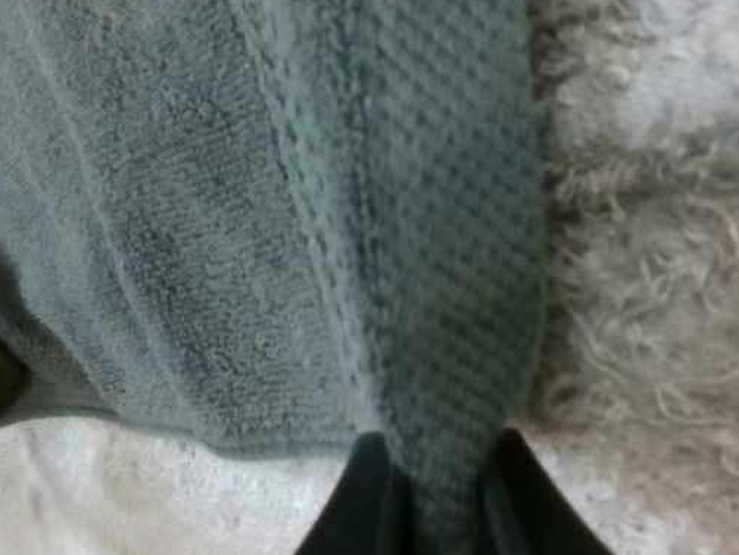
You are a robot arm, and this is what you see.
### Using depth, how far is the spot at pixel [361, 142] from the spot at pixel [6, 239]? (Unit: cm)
As the crow flies, the spot at pixel [361, 142] to the spot at pixel [6, 239] is 19.8cm.

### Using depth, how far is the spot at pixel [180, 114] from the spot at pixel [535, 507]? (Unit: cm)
As the crow flies, the spot at pixel [180, 114] to the spot at pixel [535, 507] is 11.3cm.

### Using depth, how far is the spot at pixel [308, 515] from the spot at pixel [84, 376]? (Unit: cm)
As the crow flies, the spot at pixel [308, 515] to the spot at pixel [84, 376] is 10.7cm.

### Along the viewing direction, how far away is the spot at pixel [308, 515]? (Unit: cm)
Seen from the camera, the spot at pixel [308, 515] lies at a depth of 20.0cm.

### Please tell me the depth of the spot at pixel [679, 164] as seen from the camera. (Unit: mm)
Relative to the camera, the spot at pixel [679, 164] sits at a depth of 102mm.

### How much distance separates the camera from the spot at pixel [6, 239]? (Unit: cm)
The spot at pixel [6, 239] is at a depth of 28.0cm.

